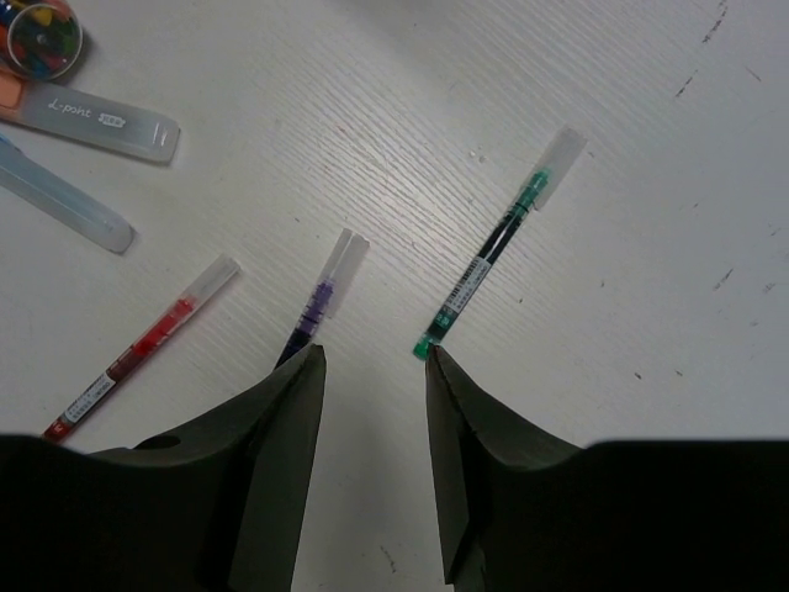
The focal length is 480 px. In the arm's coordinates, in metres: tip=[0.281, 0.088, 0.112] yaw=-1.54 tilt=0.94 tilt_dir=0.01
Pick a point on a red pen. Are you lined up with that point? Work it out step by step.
Red pen: at (223, 270)
Spot straight below the gripper: (378, 344)
Gap right in the image ~ -0.078 m
Gap up in the image ~ 0.037 m
Image right, in the arm's axes = (cos(yaw), sin(yaw)) = (cos(-1.54), sin(-1.54)) = (0.031, -1.000)
Image up, in the arm's axes = (-sin(yaw), cos(yaw)) = (1.000, 0.031)
Move = gap right * image right + gap up * image up = -0.078 * (0.031, -1.000) + 0.037 * (1.000, 0.031) = (0.035, 0.079) m
Goal = tip + move = (0.281, 0.088) + (0.035, 0.079) = (0.316, 0.167) m
Length of the move = sqrt(0.035**2 + 0.079**2) = 0.086 m
Lined up (within 0.02 m)? 0.086 >= 0.02, so no
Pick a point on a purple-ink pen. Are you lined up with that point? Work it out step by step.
Purple-ink pen: at (340, 268)
Spot straight below the gripper: (378, 344)
Gap right in the image ~ -0.020 m
Gap up in the image ~ 0.040 m
Image right, in the arm's axes = (cos(yaw), sin(yaw)) = (cos(-1.54), sin(-1.54)) = (0.031, -1.000)
Image up, in the arm's axes = (-sin(yaw), cos(yaw)) = (1.000, 0.031)
Move = gap right * image right + gap up * image up = -0.020 * (0.031, -1.000) + 0.040 * (1.000, 0.031) = (0.039, 0.021) m
Goal = tip + move = (0.281, 0.088) + (0.039, 0.021) = (0.320, 0.109) m
Length of the move = sqrt(0.039**2 + 0.021**2) = 0.044 m
Lined up (within 0.02 m)? 0.044 >= 0.02, so no
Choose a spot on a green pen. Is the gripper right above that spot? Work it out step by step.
Green pen: at (568, 144)
Spot straight below the gripper: (378, 344)
Gap right in the image ~ 0.098 m
Gap up in the image ~ 0.105 m
Image right, in the arm's axes = (cos(yaw), sin(yaw)) = (cos(-1.54), sin(-1.54)) = (0.031, -1.000)
Image up, in the arm's axes = (-sin(yaw), cos(yaw)) = (1.000, 0.031)
Move = gap right * image right + gap up * image up = 0.098 * (0.031, -1.000) + 0.105 * (1.000, 0.031) = (0.108, -0.095) m
Goal = tip + move = (0.281, 0.088) + (0.108, -0.095) = (0.389, -0.007) m
Length of the move = sqrt(0.108**2 + (-0.095)**2) = 0.144 m
Lined up (within 0.02 m)? 0.144 >= 0.02, so no
